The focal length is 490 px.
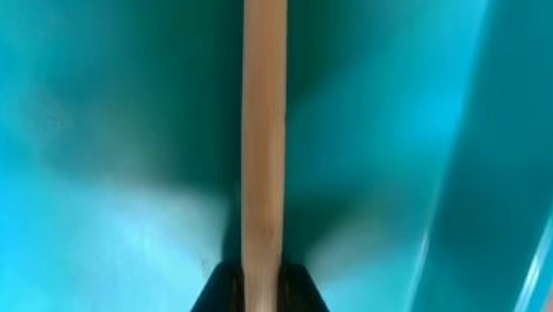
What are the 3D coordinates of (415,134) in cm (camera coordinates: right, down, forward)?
(2.4, -0.4, 8.7)

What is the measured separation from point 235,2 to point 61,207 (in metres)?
0.052

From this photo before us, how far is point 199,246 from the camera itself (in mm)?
97

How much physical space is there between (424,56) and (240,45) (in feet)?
0.100

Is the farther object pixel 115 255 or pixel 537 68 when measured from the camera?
pixel 115 255

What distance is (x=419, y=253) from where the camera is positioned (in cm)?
9.9

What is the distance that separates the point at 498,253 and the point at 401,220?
0.056ft

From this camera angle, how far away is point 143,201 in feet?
0.303

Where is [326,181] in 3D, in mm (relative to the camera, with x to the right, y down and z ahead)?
(9, 5, 91)

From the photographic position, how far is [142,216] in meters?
0.094

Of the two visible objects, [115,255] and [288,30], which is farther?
[115,255]

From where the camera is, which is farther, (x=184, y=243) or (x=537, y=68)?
(x=184, y=243)

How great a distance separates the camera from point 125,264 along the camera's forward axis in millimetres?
100

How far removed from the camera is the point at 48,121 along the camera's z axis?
0.085 metres

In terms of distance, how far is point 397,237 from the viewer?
9.7cm

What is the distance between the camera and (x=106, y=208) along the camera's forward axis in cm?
9.3

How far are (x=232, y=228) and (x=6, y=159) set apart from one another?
4.4cm

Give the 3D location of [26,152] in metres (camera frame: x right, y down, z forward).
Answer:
(-0.046, -0.001, 0.088)

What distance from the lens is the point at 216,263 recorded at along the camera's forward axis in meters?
0.099

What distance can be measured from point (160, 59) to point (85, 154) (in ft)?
0.078
